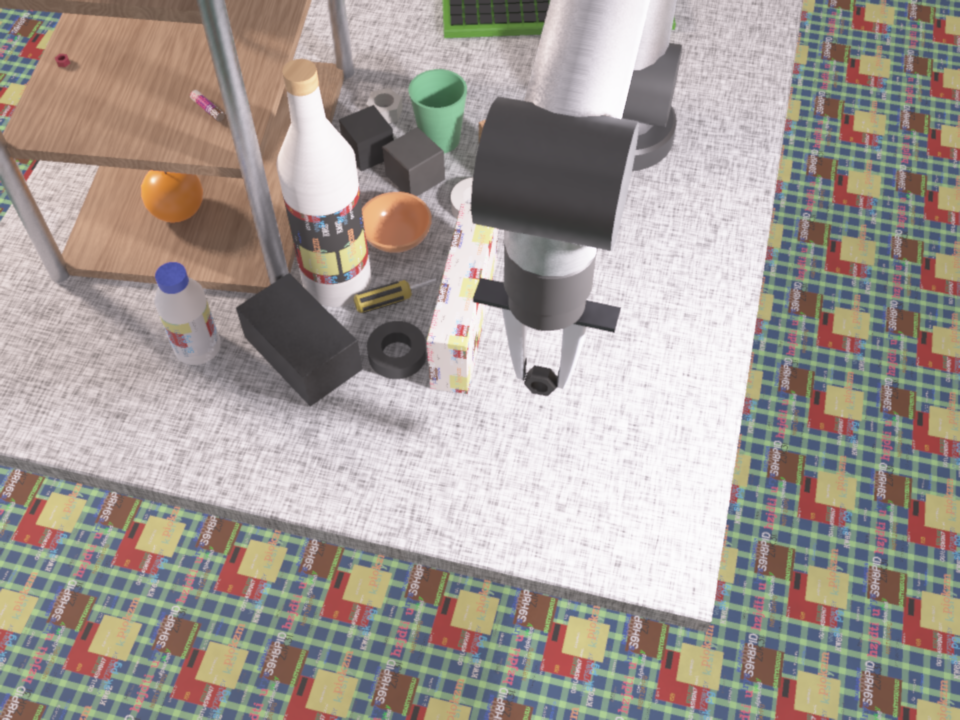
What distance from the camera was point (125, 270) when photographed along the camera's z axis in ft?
4.107

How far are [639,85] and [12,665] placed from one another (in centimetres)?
144.6

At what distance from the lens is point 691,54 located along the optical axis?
146.0 cm

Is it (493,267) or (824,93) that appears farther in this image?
(824,93)

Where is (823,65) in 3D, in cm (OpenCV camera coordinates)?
(83.1, -71.3, 275.7)

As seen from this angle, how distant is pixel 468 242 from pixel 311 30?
48.9 cm

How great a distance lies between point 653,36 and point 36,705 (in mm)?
1474

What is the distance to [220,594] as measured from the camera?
201.1cm

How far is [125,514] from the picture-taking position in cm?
209.9

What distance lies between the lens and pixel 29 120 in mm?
1122

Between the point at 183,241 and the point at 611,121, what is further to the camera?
the point at 183,241

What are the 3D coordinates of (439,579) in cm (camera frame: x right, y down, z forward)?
(-7.2, 39.0, 202.4)

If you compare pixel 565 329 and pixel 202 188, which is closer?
pixel 565 329

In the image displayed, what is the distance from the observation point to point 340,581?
2.023m

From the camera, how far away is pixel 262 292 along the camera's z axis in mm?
1182

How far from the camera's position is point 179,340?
1162mm

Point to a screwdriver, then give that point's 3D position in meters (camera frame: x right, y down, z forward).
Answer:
(386, 295), at (-0.100, -0.069, 1.223)

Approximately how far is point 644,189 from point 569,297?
499 mm
